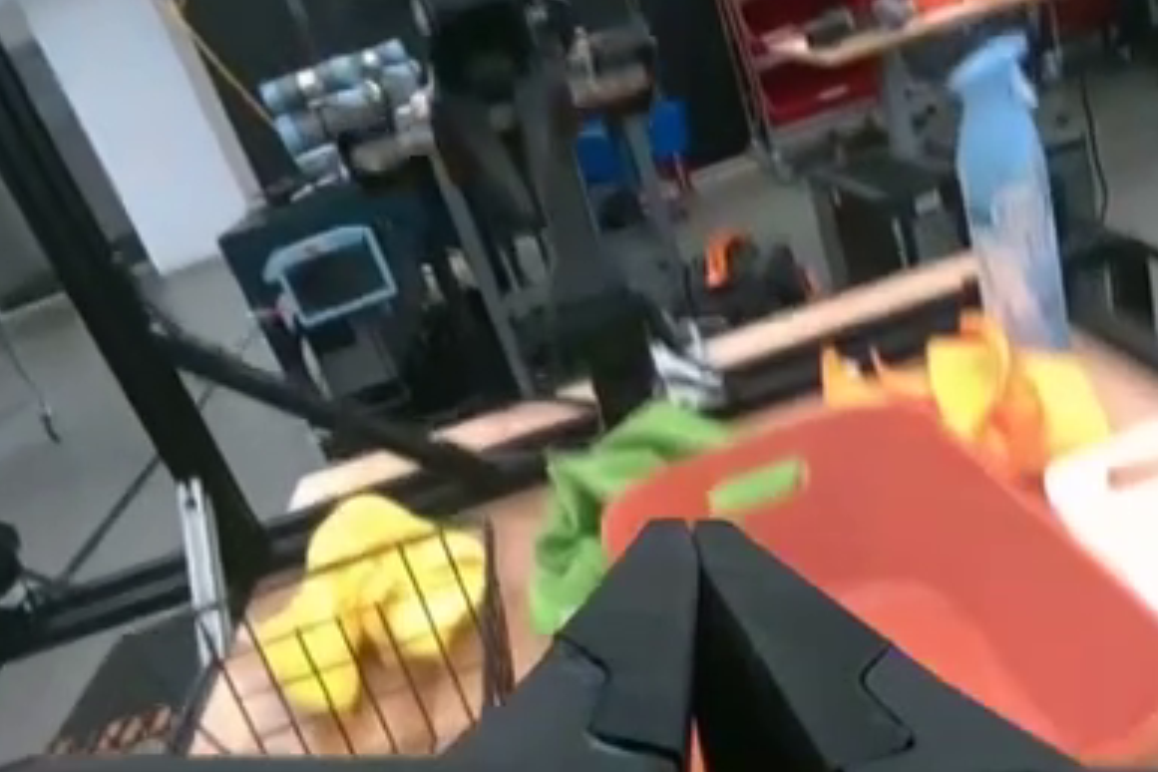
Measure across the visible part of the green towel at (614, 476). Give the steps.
Actual size ~ 17.1 cm
Edge pixels: (533, 568), (678, 405)
Size in the image = sqrt((678 - 533)**2 + (568 - 405)**2) = 218 px
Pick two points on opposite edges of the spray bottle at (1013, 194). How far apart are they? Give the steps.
Actual size ~ 5.4 cm
Edge pixels: (969, 202), (1048, 189)
Size in the image = sqrt((1048 - 969)**2 + (202 - 189)**2) = 80 px
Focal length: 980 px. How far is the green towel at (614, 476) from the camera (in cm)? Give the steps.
Distance from the camera = focal length * actual size / size in the image = 980 * 17.1 / 218 = 76.9 cm
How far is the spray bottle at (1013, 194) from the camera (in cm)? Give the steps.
Distance from the camera = focal length * actual size / size in the image = 980 * 5.4 / 80 = 66.2 cm
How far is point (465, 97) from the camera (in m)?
0.51
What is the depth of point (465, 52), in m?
0.51
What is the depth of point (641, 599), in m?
0.08
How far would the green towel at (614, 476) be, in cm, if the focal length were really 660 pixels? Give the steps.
Distance from the camera = focal length * actual size / size in the image = 660 * 17.1 / 218 = 51.8 cm
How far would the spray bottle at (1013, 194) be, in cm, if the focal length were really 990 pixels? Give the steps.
Distance from the camera = focal length * actual size / size in the image = 990 * 5.4 / 80 = 66.8 cm
